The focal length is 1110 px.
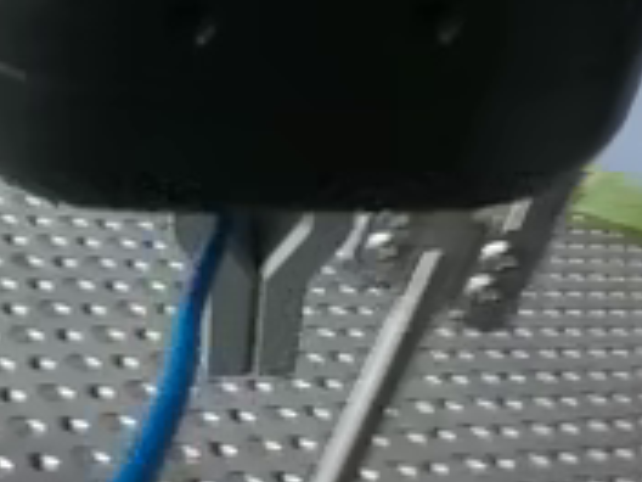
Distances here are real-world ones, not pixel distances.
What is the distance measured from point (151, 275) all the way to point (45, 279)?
0.04m

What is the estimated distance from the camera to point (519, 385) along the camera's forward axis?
1.379 ft

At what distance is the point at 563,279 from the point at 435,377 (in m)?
0.14

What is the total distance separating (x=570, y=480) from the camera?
1.228 ft

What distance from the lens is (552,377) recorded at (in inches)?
17.21

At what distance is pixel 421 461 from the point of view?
35.2cm

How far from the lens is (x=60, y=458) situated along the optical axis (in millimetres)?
289

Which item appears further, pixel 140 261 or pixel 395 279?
pixel 140 261

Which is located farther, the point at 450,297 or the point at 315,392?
the point at 315,392

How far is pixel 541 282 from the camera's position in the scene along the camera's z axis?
1.680 feet

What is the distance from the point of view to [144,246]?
1.346 ft

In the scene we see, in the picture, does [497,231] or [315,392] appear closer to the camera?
[497,231]

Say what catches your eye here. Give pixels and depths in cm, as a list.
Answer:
- clip (490, 261): 20.2 cm
- thin post (333, 480): 22.8 cm

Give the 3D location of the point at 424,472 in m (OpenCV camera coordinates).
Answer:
(0.032, 0.072, 0.348)

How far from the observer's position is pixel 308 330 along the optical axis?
39.7cm

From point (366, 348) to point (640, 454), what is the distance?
0.10 metres

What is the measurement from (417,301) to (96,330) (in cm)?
16.9

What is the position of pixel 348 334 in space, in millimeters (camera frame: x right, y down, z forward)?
(10, 34, 409)
